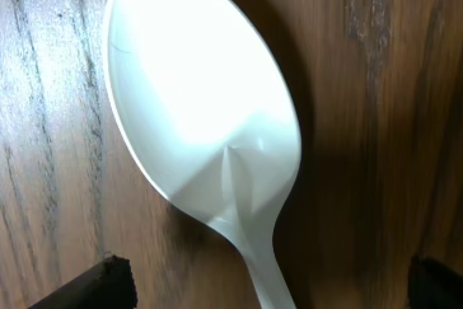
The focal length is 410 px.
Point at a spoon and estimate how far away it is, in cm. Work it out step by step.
Position in the image: (200, 99)
Edges: (161, 194), (297, 125)
Apparent size = sqrt((297 - 161)**2 + (194 - 125)**2) = 153 px
Real size ~ 3.7 cm
Distance = focal length * real size / apparent size = 410 * 3.7 / 153 = 9.9 cm
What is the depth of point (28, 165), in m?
0.107
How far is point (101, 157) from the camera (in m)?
0.106
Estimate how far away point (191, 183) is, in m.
0.102
